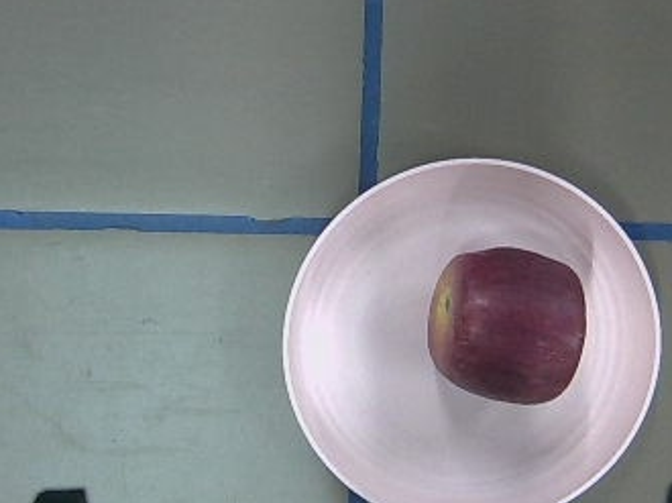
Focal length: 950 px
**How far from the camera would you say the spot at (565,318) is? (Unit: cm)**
Depth: 44.1 cm.

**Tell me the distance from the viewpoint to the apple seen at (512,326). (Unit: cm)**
Looks like 43.9 cm.

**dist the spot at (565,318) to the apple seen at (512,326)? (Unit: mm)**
I'd say 25 mm.

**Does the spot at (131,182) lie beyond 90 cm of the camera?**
No

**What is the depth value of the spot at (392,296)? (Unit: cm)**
Somewhere near 51.5 cm.

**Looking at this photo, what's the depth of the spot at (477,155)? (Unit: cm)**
Depth: 51.6 cm.

